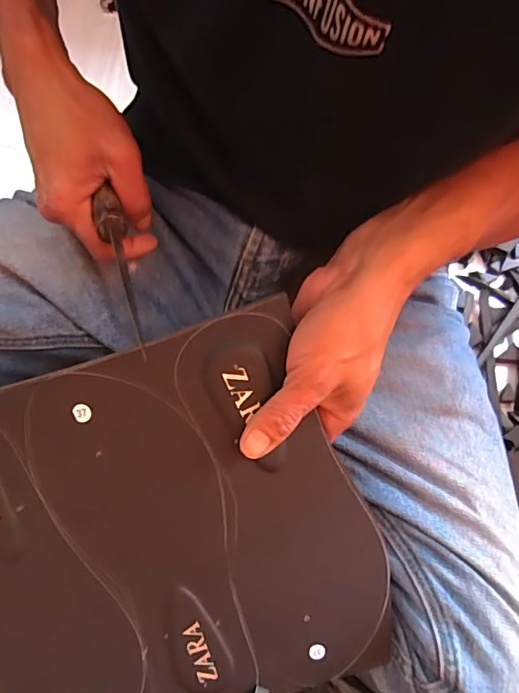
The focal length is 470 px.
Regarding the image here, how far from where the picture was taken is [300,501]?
28.4 centimetres

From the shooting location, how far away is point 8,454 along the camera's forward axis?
25.5cm

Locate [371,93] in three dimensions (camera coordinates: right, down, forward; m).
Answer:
(0.058, -0.129, 0.287)

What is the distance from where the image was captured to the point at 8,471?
25.6 centimetres

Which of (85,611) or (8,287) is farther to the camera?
(8,287)

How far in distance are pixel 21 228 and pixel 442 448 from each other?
0.36m

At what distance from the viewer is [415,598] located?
29.2 cm

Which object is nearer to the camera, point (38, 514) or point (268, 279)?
point (38, 514)

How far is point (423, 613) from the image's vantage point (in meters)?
0.29

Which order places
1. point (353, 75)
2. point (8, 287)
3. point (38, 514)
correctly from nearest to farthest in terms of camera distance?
point (38, 514), point (353, 75), point (8, 287)

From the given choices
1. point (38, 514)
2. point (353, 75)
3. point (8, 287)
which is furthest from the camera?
point (8, 287)

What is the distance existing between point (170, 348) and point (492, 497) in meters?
0.25

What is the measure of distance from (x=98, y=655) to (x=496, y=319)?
1.669 feet

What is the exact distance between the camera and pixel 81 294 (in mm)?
370

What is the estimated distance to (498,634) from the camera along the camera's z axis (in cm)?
27.7

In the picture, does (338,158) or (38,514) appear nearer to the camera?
(38,514)

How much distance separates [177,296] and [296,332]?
15.1 cm

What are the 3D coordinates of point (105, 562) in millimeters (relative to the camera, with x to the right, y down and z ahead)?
(-96, 136, 269)

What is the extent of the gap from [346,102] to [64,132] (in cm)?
16.5

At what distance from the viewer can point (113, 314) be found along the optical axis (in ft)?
1.22

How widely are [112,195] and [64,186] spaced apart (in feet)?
0.10

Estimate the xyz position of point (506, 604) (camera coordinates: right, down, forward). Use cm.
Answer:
(15.8, 16.6, 28.6)

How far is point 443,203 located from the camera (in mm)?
283
